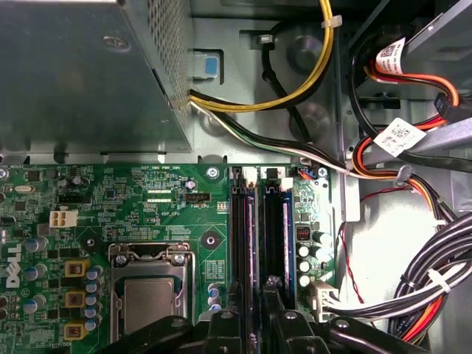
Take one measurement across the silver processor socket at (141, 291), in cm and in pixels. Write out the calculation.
Actual span ≈ 5.1 cm
Opposite edges: (110, 292), (194, 290)
Apparent span = √((194 − 110)² + (292 − 290)²) = 84 px
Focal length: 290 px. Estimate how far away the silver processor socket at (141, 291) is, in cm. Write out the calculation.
Distance = focal length × actual span ÷ apparent span = 290 × 5.1 ÷ 84 = 17.6 cm
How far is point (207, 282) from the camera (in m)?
0.184
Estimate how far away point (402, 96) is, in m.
0.201
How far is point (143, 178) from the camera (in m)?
0.188
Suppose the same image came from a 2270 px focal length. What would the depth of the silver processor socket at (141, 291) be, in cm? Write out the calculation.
Distance = focal length × actual span ÷ apparent span = 2270 × 5.1 ÷ 84 = 137.8 cm
